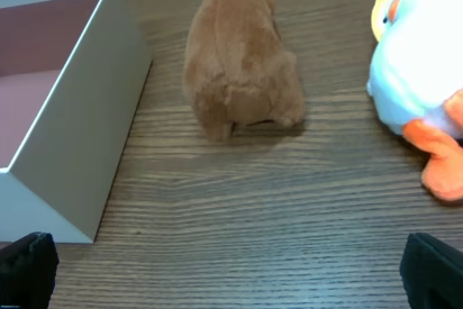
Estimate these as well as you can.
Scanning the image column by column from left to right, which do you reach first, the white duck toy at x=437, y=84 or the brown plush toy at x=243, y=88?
The brown plush toy.
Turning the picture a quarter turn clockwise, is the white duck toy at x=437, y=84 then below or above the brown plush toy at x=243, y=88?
Below.
